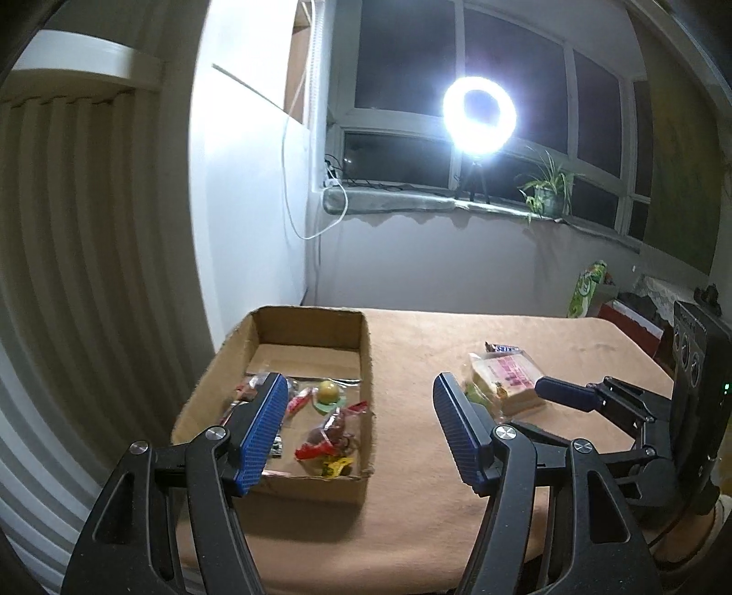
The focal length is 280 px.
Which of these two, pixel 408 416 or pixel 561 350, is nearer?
pixel 408 416

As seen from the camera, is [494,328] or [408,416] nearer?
[408,416]

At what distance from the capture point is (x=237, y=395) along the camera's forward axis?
0.30m

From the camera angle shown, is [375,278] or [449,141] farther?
[449,141]

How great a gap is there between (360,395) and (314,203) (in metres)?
0.67

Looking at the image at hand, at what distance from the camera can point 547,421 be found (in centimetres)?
27.8

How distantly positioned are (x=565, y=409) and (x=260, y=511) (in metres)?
0.39

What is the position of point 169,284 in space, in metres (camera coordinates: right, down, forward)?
(-0.197, -0.021, 0.242)

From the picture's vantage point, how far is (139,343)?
27.8 centimetres

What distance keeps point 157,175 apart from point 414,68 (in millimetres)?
1643

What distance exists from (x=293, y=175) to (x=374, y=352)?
18.03 inches

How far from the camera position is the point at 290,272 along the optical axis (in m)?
0.67

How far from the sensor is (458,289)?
0.95 metres

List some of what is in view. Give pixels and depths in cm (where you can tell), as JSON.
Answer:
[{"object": "pale snack packet", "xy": [513, 373], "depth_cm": 31.5}, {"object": "tan cloth-covered table", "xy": [412, 481], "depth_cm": 22.3}, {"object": "ring light", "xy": [479, 115]}, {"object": "dark candy bar", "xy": [503, 348]}]

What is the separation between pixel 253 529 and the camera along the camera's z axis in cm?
16.5

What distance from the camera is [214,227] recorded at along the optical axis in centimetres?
27.2

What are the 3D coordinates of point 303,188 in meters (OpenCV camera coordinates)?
(-0.163, -0.329, 0.738)

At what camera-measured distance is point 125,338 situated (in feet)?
0.84
